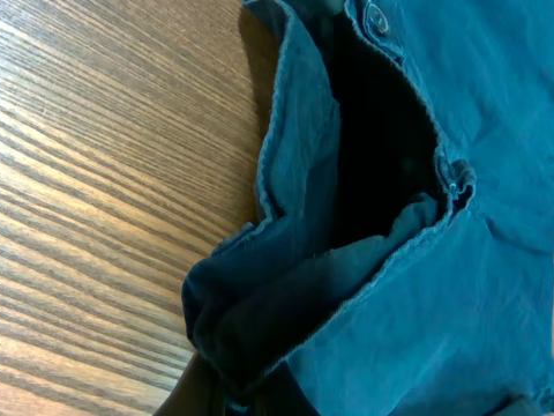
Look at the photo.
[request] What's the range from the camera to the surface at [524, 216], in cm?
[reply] 30.1 centimetres
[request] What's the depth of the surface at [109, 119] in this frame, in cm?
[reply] 15.9 centimetres
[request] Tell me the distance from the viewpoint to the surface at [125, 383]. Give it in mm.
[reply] 177 millimetres
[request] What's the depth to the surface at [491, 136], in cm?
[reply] 26.9 centimetres
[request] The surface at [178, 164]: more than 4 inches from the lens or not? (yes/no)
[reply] yes
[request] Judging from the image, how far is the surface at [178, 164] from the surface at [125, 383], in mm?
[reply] 111 millimetres
